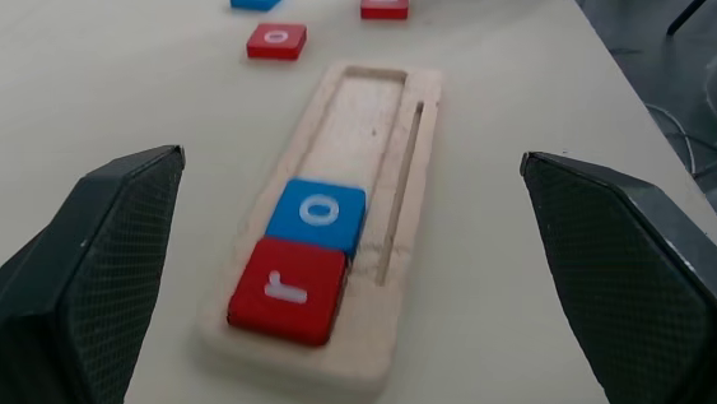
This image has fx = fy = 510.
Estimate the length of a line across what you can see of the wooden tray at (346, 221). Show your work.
Physical size ~ 6.4 cm
Edge pixels: (254, 204), (416, 235)
Apparent size = sqrt((416 - 254)**2 + (235 - 204)**2) = 165 px
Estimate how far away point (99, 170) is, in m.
0.08
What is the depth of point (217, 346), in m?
0.15
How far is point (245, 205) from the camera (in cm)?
20.7
